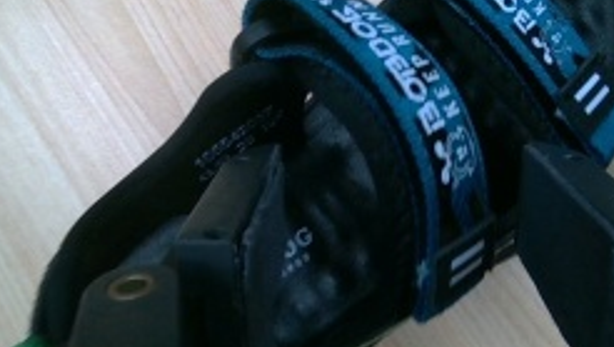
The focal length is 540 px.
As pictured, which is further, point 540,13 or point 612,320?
point 540,13

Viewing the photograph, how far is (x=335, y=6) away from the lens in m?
0.091

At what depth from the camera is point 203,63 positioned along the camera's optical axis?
0.189m

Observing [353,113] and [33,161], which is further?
[33,161]

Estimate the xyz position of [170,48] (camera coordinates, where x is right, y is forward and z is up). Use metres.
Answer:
(-0.047, 0.191, 0.043)

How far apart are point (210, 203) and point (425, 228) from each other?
0.046m

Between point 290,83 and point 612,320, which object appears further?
point 290,83

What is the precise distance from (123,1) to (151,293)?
0.155 m

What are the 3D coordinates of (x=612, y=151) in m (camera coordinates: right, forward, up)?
(0.066, 0.111, 0.005)

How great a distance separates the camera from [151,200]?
100mm

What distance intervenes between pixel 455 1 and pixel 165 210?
0.252 feet

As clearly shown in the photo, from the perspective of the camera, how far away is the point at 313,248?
0.107 m

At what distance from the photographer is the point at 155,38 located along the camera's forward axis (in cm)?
19.2

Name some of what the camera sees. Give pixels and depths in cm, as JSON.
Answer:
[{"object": "sandal", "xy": [418, 131], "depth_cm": 9.9}]

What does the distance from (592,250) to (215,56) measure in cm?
14.6

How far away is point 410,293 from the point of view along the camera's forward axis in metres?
0.111

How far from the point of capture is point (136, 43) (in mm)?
192

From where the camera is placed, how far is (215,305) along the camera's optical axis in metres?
0.070
